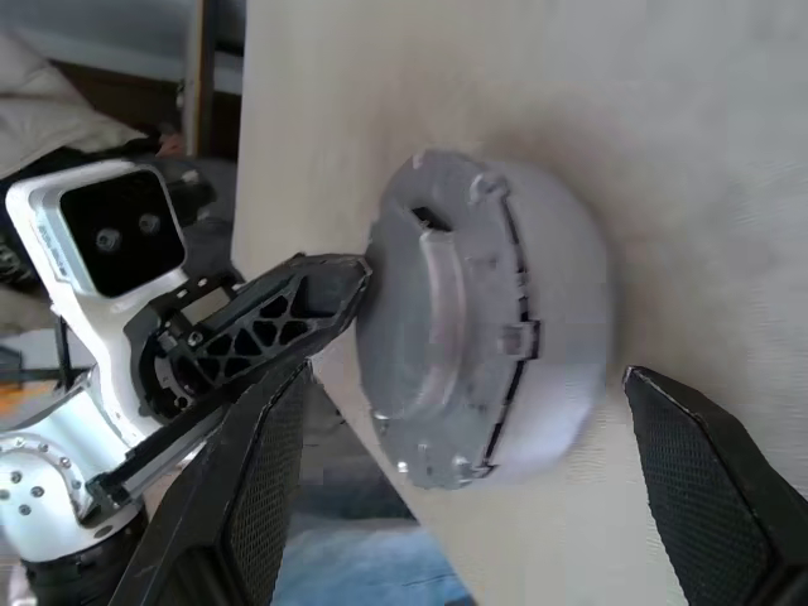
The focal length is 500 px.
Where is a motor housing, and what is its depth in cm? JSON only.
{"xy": [556, 341], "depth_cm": 9.9}
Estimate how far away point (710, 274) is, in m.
0.10
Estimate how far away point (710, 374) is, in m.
0.10
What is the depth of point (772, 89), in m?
0.09
